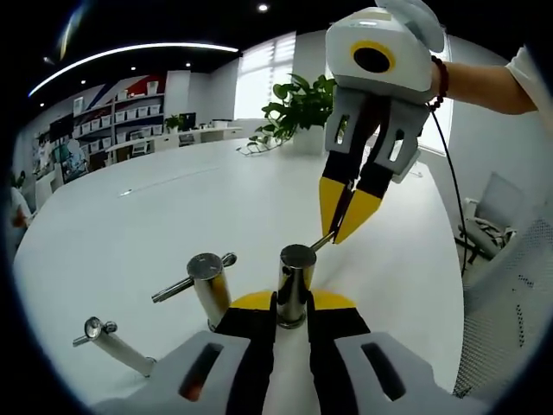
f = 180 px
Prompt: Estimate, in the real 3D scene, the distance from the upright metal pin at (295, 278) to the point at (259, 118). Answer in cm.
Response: 364.6 cm

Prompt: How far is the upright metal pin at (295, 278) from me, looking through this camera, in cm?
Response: 8.9 cm

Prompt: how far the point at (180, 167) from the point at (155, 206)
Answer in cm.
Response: 27.0 cm

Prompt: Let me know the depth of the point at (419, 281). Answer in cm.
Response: 15.4 cm

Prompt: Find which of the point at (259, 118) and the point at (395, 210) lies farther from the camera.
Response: the point at (259, 118)

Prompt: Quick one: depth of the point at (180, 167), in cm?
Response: 47.5 cm

